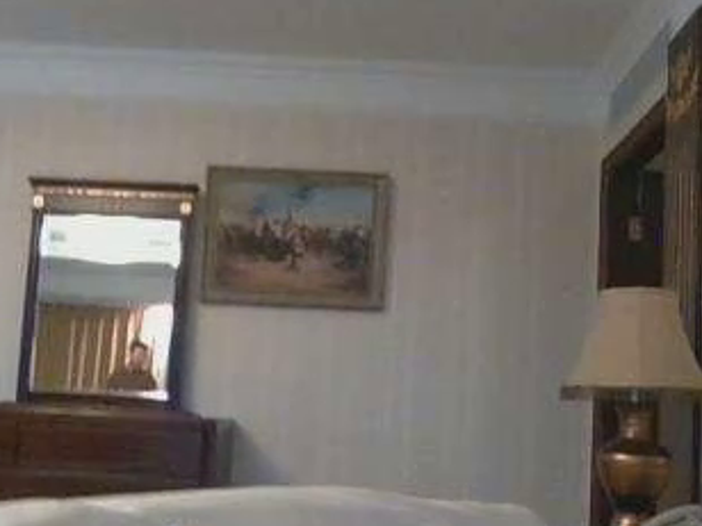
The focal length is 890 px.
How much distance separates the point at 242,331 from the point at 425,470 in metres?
0.971

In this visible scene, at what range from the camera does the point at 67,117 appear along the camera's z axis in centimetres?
397.2

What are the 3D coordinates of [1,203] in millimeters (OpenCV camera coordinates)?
(-1515, -253, 3901)

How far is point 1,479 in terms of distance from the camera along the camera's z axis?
322.8cm

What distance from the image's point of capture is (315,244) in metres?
3.866

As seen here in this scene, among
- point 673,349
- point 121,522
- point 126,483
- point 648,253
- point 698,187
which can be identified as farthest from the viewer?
point 648,253

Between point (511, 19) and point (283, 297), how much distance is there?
1443 millimetres

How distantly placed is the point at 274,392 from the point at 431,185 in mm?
1123

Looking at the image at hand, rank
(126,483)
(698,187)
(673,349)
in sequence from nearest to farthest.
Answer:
(673,349) → (698,187) → (126,483)

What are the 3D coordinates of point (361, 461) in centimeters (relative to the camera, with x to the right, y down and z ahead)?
(4.5, 83.6, 370.0)

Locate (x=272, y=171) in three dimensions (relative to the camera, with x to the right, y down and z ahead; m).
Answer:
(-0.339, -0.389, 3.924)

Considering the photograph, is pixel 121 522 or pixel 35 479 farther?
pixel 35 479

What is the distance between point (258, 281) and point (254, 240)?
180mm

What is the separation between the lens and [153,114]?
13.036ft

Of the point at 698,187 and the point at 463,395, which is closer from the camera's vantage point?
the point at 698,187

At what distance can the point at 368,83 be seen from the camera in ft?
13.117

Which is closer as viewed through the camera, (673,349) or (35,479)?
(673,349)

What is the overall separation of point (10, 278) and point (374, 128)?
1703mm

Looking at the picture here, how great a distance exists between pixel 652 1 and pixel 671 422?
1.516m

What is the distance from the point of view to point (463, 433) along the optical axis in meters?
3.722

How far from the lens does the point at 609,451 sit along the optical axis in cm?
248.0

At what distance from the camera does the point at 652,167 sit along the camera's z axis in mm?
3667

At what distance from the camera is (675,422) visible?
8.899 ft
